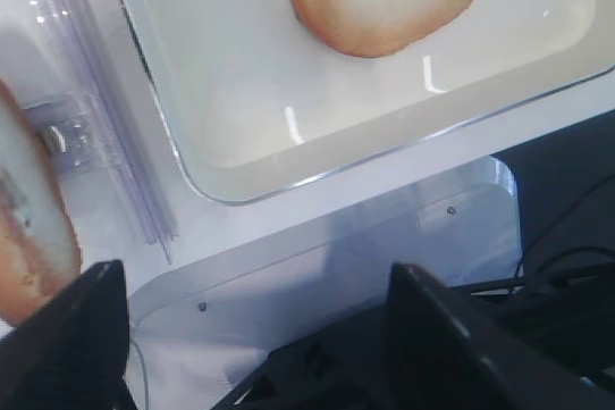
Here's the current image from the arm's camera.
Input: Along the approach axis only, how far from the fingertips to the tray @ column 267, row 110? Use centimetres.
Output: 16.7 centimetres.
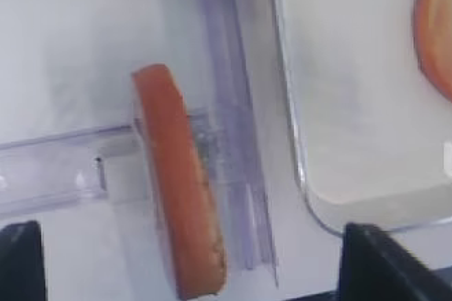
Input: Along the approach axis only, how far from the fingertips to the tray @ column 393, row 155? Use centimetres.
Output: 21.2 centimetres.
